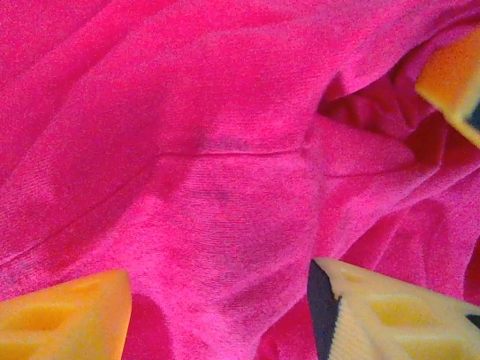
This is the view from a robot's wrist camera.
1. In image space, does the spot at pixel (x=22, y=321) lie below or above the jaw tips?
Below
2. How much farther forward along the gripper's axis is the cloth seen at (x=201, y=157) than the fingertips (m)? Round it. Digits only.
0.04
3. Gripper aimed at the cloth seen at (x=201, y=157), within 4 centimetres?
Yes
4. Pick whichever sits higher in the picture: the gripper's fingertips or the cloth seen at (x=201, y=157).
The cloth seen at (x=201, y=157)
